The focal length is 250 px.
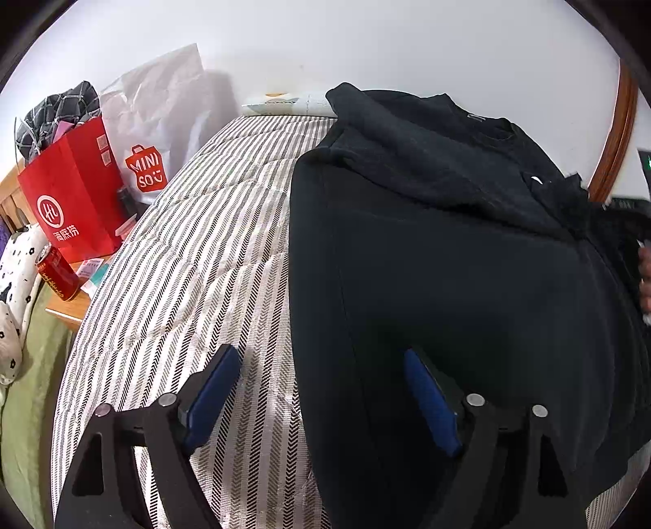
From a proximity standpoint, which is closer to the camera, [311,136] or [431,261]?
[431,261]

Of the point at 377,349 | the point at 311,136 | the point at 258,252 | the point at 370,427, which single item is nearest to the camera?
the point at 370,427

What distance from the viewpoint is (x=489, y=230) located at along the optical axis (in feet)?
0.561

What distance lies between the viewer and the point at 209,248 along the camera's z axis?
0.480 ft

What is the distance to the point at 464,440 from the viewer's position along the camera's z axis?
0.055 meters

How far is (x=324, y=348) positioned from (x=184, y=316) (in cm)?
7.5

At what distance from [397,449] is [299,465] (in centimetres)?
4.0

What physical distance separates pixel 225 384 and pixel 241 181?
0.568 feet

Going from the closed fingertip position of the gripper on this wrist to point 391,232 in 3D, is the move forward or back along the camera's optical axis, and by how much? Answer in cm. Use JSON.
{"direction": "forward", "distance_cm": 2.8}

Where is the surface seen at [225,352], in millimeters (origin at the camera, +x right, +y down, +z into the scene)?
(-40, 30, 96)

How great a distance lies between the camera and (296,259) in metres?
0.130

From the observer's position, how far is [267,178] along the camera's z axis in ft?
0.668

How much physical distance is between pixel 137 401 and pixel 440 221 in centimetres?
22.1

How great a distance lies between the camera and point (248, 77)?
1.004ft

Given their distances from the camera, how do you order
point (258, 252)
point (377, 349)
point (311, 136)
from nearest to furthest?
point (377, 349), point (258, 252), point (311, 136)

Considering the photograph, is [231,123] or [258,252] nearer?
[258,252]

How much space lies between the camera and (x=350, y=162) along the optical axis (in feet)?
0.648

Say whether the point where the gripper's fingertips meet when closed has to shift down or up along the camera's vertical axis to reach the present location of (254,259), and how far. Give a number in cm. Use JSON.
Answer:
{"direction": "up", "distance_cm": 4.7}

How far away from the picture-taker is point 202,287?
130 millimetres

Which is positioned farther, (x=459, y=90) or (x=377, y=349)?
(x=459, y=90)

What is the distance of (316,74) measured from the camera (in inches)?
12.06

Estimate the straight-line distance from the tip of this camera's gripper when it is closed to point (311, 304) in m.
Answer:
0.029

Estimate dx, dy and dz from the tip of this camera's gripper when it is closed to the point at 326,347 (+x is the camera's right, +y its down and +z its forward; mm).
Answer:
(2, -6, -26)

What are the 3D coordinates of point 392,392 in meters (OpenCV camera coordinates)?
(0.031, 0.049, 0.100)

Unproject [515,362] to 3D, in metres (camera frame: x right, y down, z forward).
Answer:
(0.112, 0.047, 0.107)

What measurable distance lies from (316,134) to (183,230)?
0.707 feet

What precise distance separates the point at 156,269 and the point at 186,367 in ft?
0.236
